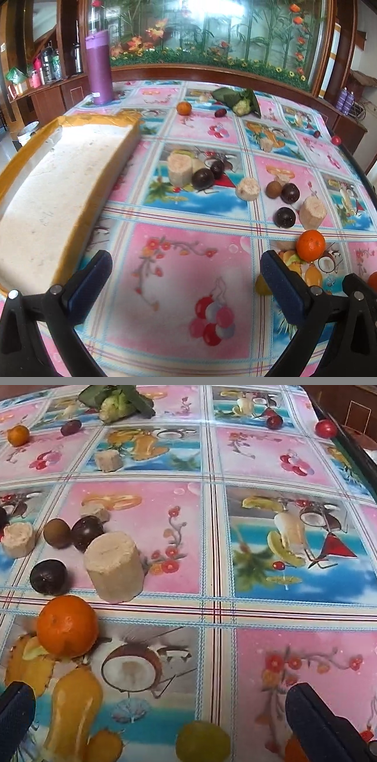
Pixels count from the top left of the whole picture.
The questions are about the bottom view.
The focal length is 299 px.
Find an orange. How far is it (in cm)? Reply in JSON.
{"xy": [66, 626], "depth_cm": 14.9}
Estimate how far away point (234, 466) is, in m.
0.278
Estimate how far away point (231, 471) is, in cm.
27.2
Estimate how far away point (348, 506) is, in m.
0.240
